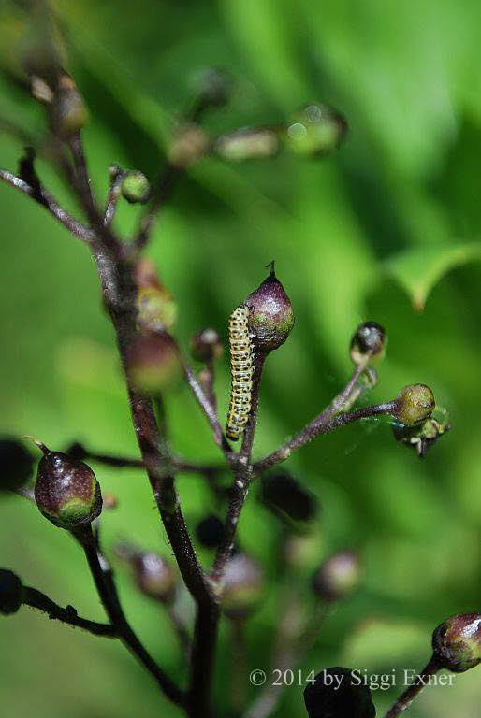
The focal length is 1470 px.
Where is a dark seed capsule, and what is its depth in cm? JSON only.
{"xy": [269, 314], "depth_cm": 15.3}
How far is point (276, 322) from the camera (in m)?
0.15
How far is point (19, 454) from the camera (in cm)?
17.2
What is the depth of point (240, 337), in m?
0.16
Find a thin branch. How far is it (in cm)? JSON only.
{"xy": [239, 478], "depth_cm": 15.6}
